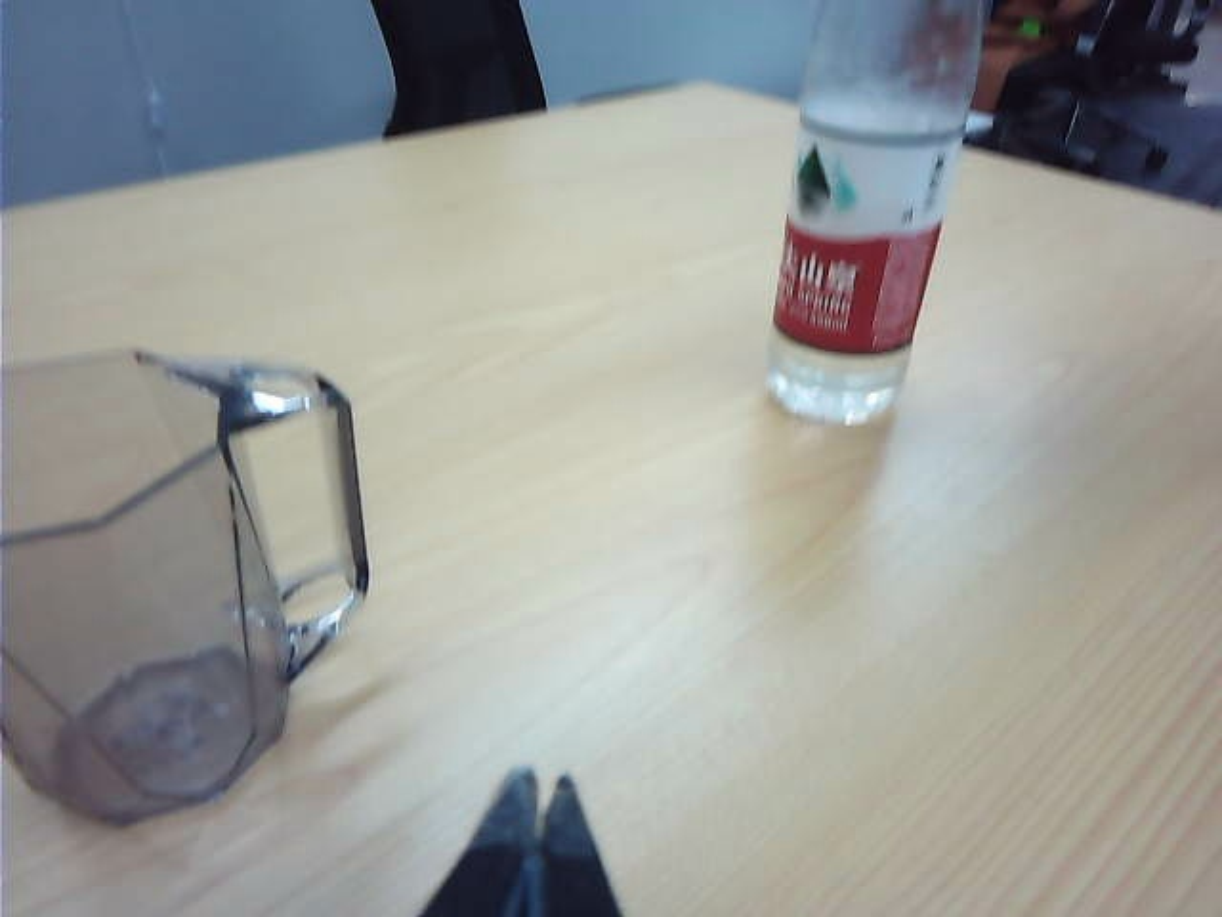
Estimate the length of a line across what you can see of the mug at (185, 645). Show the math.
Real size ≈ 11.5 cm
Endpoints: (185, 360), (185, 807)
Size in the image = 807 - 360 = 447 px
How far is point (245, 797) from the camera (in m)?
0.23
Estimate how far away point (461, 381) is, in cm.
41.9
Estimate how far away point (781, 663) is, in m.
0.27
